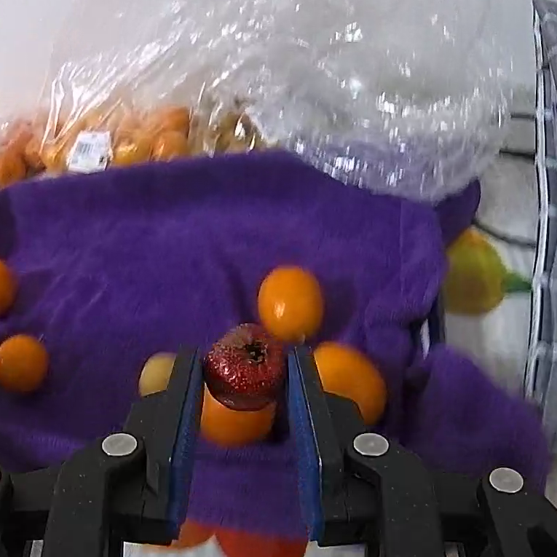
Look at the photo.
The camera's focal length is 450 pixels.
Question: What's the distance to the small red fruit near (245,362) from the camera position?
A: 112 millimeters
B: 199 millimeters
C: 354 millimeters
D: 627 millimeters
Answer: A

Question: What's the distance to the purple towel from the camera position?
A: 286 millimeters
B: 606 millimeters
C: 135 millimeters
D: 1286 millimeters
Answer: A

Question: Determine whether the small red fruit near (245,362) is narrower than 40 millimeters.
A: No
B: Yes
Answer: B

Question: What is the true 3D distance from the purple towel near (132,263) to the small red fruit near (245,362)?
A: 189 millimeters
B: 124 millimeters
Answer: A

